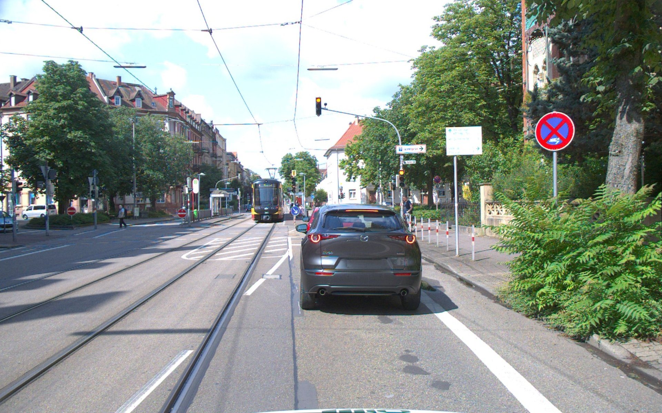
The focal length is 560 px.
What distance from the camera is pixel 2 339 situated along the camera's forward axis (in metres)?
6.57

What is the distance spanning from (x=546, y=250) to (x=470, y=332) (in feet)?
6.14

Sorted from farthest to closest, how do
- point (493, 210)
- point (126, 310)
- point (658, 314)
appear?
point (493, 210), point (126, 310), point (658, 314)

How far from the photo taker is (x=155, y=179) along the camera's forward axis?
65074mm

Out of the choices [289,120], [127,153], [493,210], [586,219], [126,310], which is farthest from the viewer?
[127,153]

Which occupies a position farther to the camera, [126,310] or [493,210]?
[493,210]

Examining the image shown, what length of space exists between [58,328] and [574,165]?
13.3 metres

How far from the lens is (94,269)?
542 inches

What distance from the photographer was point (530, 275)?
829cm

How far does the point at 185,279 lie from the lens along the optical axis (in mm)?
11531

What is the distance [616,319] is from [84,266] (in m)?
12.7

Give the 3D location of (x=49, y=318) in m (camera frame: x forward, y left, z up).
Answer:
(7.71, 3.97, -1.53)

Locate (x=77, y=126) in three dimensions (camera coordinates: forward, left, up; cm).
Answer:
(4684, 2181, 615)

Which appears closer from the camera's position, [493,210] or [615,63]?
[615,63]

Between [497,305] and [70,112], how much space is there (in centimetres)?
4835

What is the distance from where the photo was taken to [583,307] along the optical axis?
6953 millimetres

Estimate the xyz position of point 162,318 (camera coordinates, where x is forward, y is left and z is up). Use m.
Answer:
(7.50, 2.34, -1.49)

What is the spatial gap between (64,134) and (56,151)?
162cm

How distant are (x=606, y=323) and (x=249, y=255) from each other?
11.5 m

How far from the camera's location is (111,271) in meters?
13.2

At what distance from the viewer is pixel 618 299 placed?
20.5 feet

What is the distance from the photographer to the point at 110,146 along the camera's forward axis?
52.2 meters

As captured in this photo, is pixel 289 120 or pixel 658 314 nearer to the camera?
pixel 658 314
